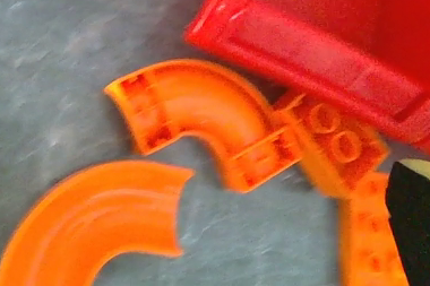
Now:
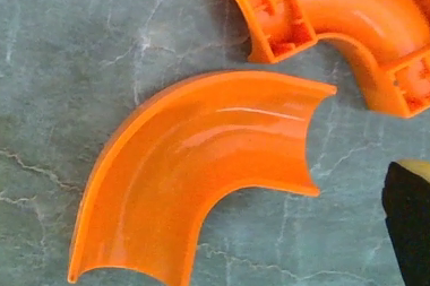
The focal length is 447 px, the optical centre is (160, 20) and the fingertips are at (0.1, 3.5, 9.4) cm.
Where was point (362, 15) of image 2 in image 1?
[215, 117]
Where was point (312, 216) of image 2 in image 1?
[183, 277]
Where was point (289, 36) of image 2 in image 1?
[160, 134]
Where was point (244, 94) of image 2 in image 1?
[127, 178]
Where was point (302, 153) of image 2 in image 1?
[172, 224]
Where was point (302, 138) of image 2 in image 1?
[172, 212]
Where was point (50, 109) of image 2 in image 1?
out of view
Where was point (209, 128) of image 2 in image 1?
[100, 205]
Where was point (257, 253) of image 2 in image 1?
out of view
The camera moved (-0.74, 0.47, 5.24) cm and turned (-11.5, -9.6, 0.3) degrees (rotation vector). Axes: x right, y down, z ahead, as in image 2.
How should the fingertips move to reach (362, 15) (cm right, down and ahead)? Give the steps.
Same point in image 1: (215, 117)
Lens distortion: small
Corrected for the turn = (215, 117) rotated by (11.5, 9.6, -0.3) degrees = (292, 27)
Shift in x = 292 - 362 = -70 px
Pixels from centre = 292 - 160 = 132 px
Depth = (focal length · move right - pixels from centre · move ahead) / shift = (447 · (-0.74) - 132 · 5.24) / (-70) = (-330.78 - 691.68) / (-70) = -1022.46 / (-70) = 14.6 cm
Right of the camera = (x - centre x) · depth / focal length = (362 - 160) · 14.6 / 447 = 6.6 cm
Down from the camera = (y - centre y) · depth / focal length = (15 - 20) · 14.6 / 447 = -0.2 cm
From the fingertips = (right, down, depth) - fingertips = (6.6, -0.2, 14.6) - (0.1, 3.5, 9.4) = (6.5, -3.7, 5.2) cm
Between the fingers? no
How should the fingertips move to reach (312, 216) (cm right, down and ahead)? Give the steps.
Same point in image 1: (183, 277)
Lens distortion: small
Corrected for the turn = (183, 277) rotated by (11.5, 9.6, -0.3) degrees = (255, 172)
Shift in x = 255 - 312 = -57 px
Pixels from centre = 255 - 160 = 95 px
Depth = (focal length · move right - pixels from centre · move ahead) / shift = (447 · (-0.74) - 95 · 5.24) / (-57) = (-330.78 - 497.8) / (-57) = -828.58 / (-57) = 14.5 cm
Right of the camera = (x - centre x) · depth / focal length = (312 - 160) · 14.5 / 447 = 4.9 cm
Down from the camera = (y - centre y) · depth / focal length = (216 - 20) · 14.5 / 447 = 6.4 cm
From the fingertips = (right, down, depth) - fingertips = (4.9, 6.4, 14.5) - (0.1, 3.5, 9.4) = (4.8, 2.9, 5.1) cm
Between the fingers? no
